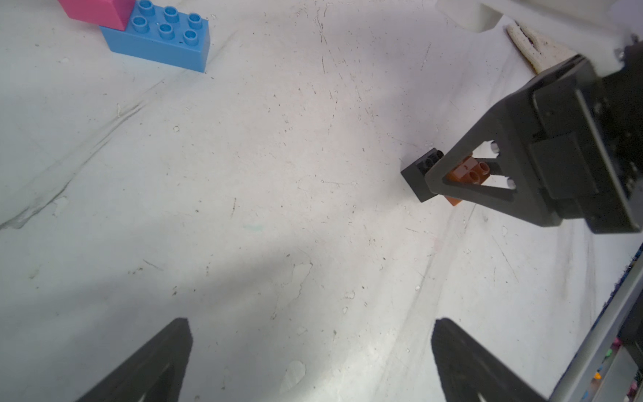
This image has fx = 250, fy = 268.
**Question:** What distance separates the point at (x=415, y=373) from the point at (x=294, y=207) in cm?
**Answer:** Around 13.5cm.

**Question:** Measure how far the point at (x=340, y=226) and the point at (x=579, y=122) are from each other. Use cm.
**Answer:** Around 13.3cm.

**Question:** distance camera the point at (x=265, y=267)
Use cm.
**Answer:** Around 16.2cm.

**Question:** Figure out whether the point at (x=128, y=331) or the point at (x=579, y=122) is nearer the camera.
**Answer:** The point at (x=579, y=122).

